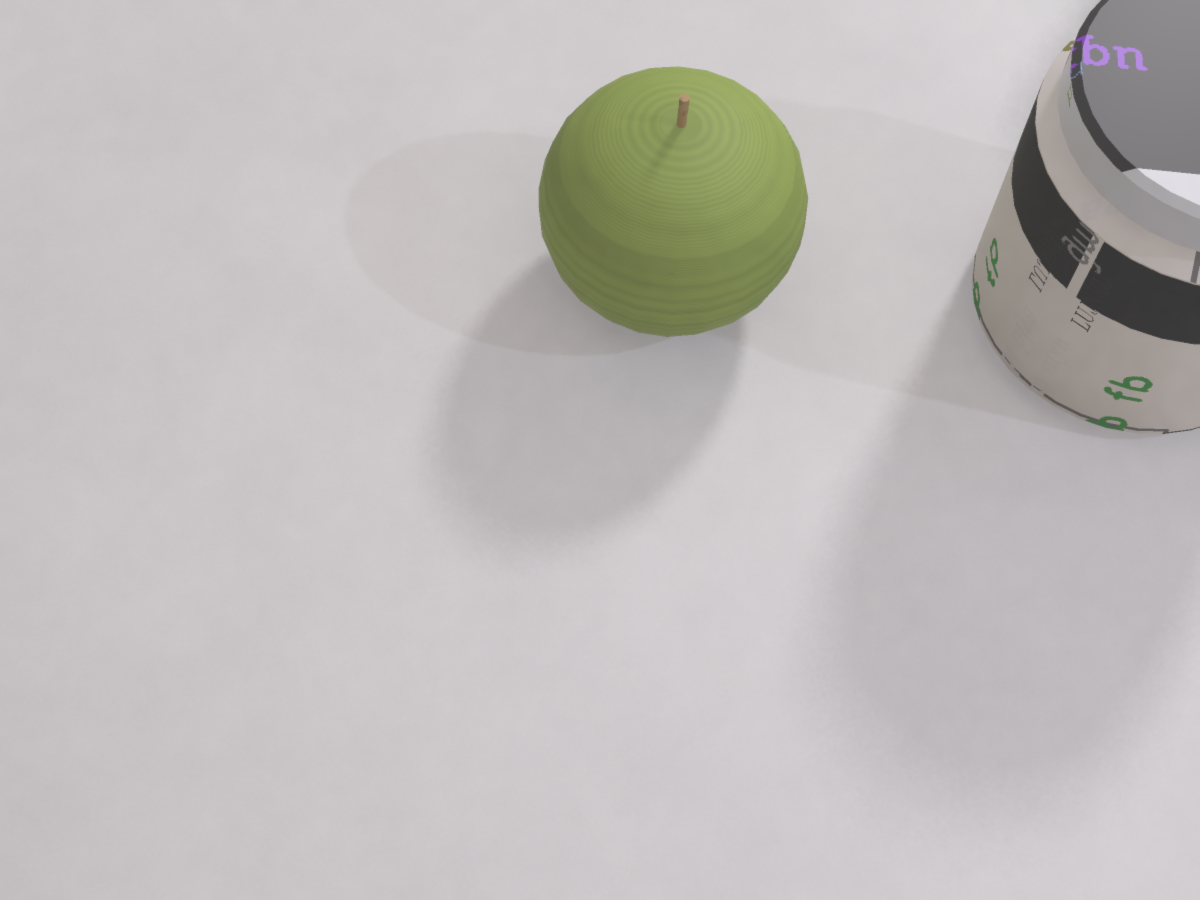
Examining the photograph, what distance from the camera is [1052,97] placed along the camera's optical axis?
1.369 ft

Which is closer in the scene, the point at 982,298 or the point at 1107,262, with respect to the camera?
the point at 1107,262

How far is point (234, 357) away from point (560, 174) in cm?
10.6

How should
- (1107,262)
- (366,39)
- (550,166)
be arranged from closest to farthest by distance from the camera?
1. (1107,262)
2. (550,166)
3. (366,39)

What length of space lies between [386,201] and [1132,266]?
0.692 ft

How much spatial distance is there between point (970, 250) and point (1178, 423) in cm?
7.9

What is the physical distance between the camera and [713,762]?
0.418m

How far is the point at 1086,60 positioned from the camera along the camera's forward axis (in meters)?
0.401

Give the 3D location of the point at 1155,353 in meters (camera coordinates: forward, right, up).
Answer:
(0.424, 0.138, 0.024)

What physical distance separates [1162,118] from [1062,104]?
2.4cm

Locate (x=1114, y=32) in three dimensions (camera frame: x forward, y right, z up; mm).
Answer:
(405, 123, 99)

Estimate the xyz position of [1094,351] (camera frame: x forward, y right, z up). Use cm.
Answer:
(43.4, 12.6, 2.5)

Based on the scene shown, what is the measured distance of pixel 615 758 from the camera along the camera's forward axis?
1.370 ft

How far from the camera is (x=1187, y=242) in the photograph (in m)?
0.391

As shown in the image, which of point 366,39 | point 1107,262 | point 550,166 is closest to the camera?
point 1107,262

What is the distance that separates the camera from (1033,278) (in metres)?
0.435

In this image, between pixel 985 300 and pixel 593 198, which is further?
pixel 985 300

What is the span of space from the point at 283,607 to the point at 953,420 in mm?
186

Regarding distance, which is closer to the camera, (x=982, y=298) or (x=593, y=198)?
(x=593, y=198)

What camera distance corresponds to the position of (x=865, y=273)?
1.597 feet

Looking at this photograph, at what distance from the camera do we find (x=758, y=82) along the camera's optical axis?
51.8 cm

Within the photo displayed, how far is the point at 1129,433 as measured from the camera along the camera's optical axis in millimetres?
465

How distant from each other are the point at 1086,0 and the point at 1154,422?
0.160 meters
